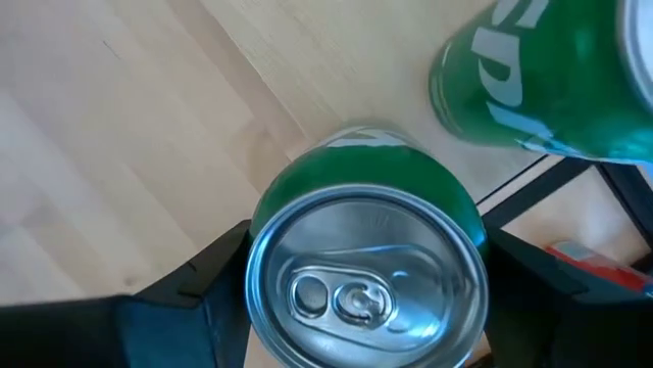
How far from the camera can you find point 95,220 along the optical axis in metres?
0.353

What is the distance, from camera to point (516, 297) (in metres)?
0.078

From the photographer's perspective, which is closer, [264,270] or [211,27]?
[264,270]

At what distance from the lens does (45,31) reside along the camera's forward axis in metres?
0.325

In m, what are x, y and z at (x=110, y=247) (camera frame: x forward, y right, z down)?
(0.357, -0.234, 0.069)

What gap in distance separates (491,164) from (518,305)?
0.286 metres

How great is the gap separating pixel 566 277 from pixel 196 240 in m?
0.343

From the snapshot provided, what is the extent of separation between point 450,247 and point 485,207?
30.3 cm

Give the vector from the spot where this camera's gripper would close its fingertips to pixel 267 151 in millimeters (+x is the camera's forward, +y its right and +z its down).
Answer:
(228, -71, -50)

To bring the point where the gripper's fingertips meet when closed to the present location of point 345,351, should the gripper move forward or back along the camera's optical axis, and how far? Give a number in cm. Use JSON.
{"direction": "back", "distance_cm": 3.4}

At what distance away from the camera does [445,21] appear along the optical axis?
31.4 cm

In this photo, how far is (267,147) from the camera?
337 mm

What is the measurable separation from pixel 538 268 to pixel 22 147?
0.455 m

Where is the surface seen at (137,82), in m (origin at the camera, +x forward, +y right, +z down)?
(0.330, -0.190, -0.101)

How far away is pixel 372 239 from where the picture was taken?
70mm

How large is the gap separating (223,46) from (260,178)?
0.133m

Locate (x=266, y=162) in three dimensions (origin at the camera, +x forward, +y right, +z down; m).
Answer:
(0.339, -0.062, -0.022)

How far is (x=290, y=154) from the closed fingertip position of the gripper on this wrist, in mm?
238

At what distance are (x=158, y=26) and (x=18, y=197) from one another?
236mm

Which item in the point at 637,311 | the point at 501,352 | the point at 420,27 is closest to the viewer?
the point at 637,311

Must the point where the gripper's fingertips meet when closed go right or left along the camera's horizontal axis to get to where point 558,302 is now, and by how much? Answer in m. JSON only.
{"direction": "right", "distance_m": 0.035}

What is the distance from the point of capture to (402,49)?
31.9 cm

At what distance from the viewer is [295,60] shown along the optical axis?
1.060 feet

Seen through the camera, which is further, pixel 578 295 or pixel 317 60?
pixel 317 60

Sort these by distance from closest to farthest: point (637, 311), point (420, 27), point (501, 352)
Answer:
point (637, 311) → point (501, 352) → point (420, 27)

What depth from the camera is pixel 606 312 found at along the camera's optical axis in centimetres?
5.8

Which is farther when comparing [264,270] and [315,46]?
[315,46]
